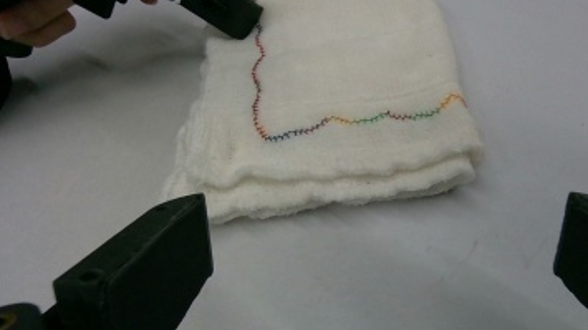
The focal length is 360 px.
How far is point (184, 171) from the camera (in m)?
0.16
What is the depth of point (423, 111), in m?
0.16
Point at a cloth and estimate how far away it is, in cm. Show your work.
Location: (330, 121)
Endpoints: (190, 117), (458, 80)
Span in pixels = sqrt((458 - 190)^2 + (117 - 80)^2) = 271 px
Actual span ≈ 12.9 cm
Depth = focal length * actual span / span in pixels = 360 * 12.9 / 271 = 17.1 cm
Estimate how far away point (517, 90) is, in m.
0.18
